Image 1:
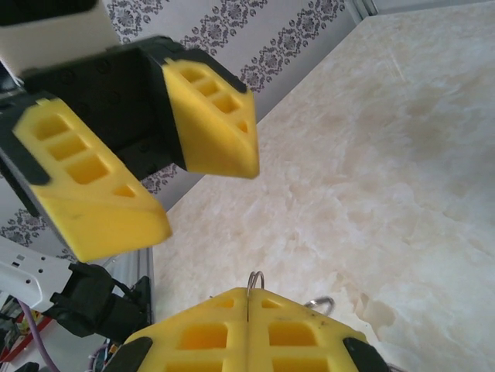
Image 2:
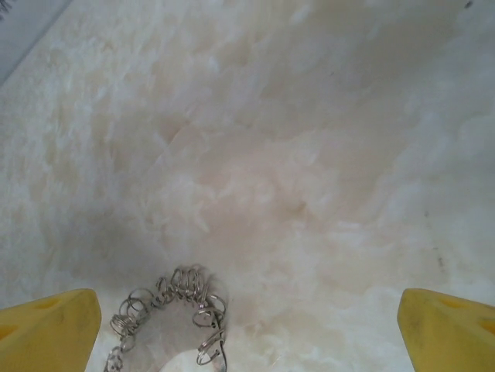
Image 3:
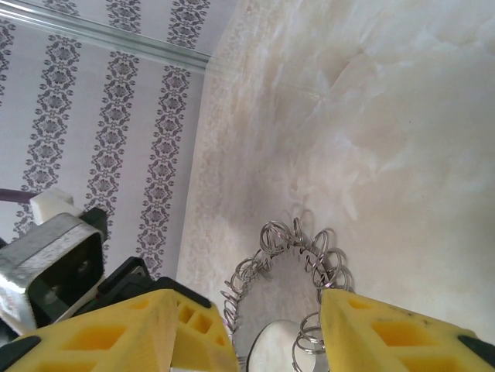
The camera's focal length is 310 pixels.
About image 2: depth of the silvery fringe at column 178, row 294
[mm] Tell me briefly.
About 255 mm from the camera.
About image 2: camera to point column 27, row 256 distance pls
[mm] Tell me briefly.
Its depth is about 456 mm.
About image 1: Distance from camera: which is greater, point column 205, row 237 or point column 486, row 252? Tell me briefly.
I think point column 205, row 237.
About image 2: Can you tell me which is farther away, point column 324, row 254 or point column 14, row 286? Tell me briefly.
That's point column 14, row 286.
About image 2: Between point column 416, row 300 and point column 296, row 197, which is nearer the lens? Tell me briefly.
Looks like point column 416, row 300.
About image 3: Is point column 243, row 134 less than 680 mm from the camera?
yes
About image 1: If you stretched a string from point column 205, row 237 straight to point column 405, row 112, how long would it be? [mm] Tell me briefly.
It's about 377 mm.
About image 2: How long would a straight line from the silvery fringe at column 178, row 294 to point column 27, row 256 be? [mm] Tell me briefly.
I get 342 mm.
